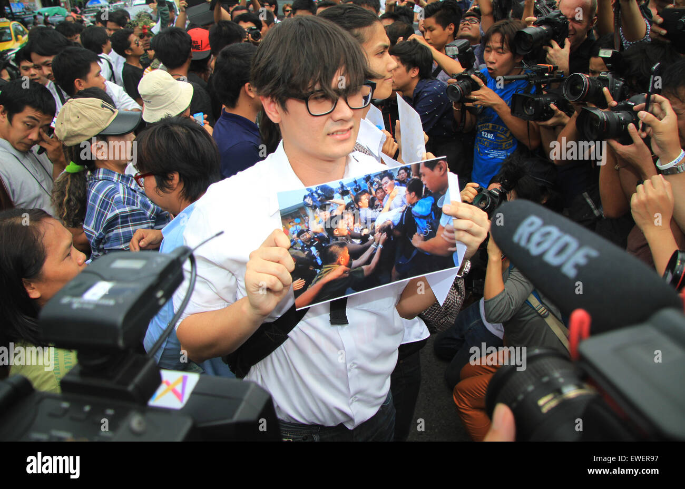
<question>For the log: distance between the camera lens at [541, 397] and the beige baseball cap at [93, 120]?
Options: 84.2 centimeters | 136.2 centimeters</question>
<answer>136.2 centimeters</answer>
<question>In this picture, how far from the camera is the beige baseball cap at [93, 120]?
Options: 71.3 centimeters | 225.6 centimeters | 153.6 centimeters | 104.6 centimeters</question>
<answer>153.6 centimeters</answer>
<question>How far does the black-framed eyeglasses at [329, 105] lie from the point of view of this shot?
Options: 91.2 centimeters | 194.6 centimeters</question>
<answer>91.2 centimeters</answer>
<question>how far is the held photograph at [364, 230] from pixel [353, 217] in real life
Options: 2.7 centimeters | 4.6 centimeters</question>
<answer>2.7 centimeters</answer>
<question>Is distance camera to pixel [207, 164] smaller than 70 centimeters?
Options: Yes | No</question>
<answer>No</answer>
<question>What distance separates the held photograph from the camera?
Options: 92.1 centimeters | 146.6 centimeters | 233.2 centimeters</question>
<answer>92.1 centimeters</answer>
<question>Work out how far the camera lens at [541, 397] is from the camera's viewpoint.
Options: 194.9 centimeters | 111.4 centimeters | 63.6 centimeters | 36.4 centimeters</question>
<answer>63.6 centimeters</answer>
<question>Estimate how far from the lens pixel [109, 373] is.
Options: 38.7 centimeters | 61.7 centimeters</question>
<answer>61.7 centimeters</answer>
